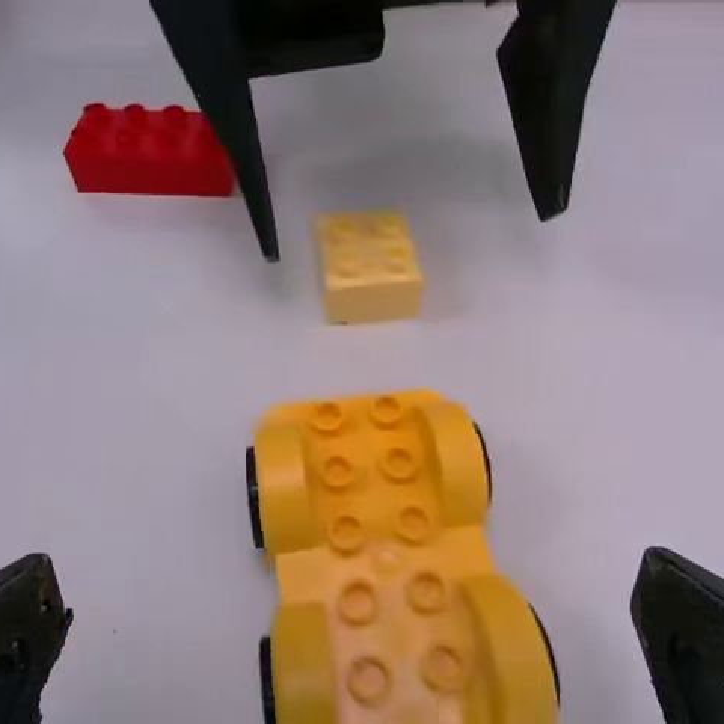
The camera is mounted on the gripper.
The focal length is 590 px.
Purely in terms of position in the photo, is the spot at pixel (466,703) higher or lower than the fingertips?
lower
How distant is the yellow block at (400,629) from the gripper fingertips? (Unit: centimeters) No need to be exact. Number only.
4
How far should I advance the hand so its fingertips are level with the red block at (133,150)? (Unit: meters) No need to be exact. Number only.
0.17
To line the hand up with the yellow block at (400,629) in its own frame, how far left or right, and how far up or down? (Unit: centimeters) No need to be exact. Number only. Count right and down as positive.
(1, 3)
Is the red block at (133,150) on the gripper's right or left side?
left
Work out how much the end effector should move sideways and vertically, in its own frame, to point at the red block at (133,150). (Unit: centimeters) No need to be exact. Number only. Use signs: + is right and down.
(-8, -5)
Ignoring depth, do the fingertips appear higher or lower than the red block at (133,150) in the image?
lower
